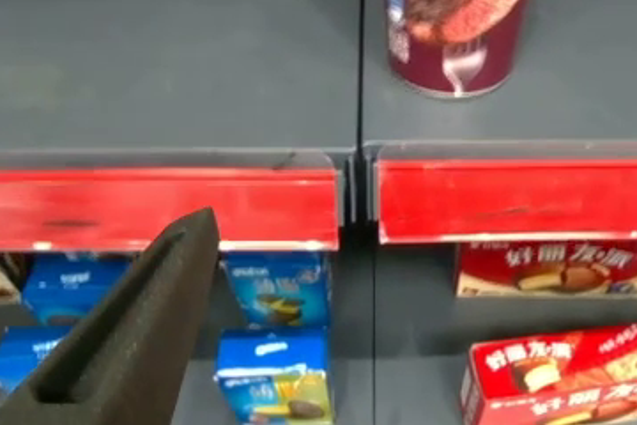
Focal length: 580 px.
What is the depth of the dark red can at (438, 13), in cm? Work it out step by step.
Actual size ≈ 6.8 cm
Opposite edges: (386, 13), (522, 13)
Size in pixels = 522 − 386 = 136 px
Distance from the camera = focal length × actual size / size in pixels = 580 × 6.8 / 136 = 29.0 cm
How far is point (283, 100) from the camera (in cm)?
30.6
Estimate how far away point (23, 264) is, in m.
0.649
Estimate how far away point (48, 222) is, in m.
0.284
